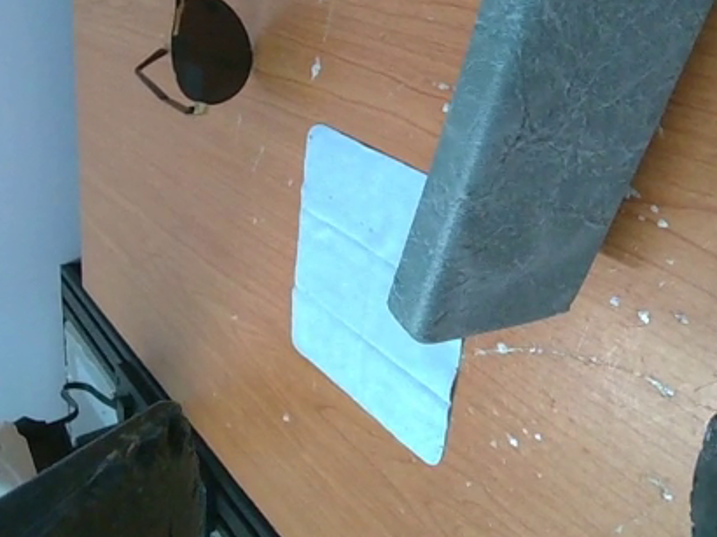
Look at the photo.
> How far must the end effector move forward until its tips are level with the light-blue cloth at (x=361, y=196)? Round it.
About 24 cm.
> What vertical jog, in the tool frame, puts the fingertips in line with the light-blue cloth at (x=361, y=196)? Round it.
9 cm down.
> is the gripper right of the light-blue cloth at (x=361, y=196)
Yes.
